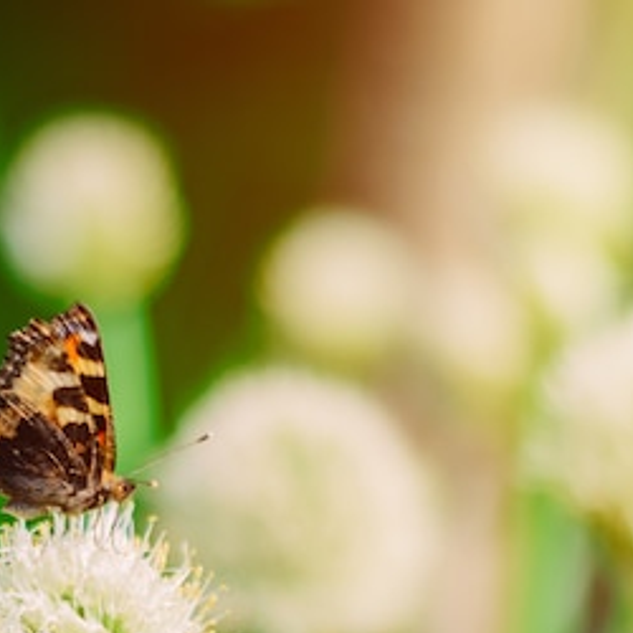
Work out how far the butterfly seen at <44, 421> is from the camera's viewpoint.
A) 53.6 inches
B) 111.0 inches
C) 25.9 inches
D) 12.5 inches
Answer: D)
